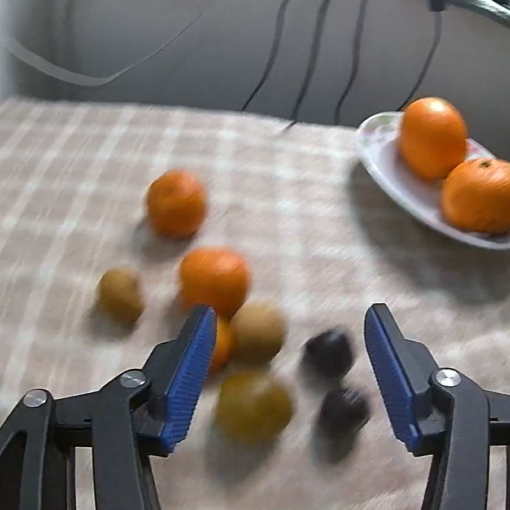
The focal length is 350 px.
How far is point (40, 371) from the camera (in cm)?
12.2
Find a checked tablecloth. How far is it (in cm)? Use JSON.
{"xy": [16, 243], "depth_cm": 16.6}
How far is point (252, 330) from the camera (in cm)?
15.1
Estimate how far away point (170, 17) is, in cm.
35.4
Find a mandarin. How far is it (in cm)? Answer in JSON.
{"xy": [214, 279], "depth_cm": 15.9}
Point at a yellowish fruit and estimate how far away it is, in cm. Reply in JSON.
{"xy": [254, 406], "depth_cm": 11.9}
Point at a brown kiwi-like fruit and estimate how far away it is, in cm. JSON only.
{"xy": [258, 333], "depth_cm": 15.1}
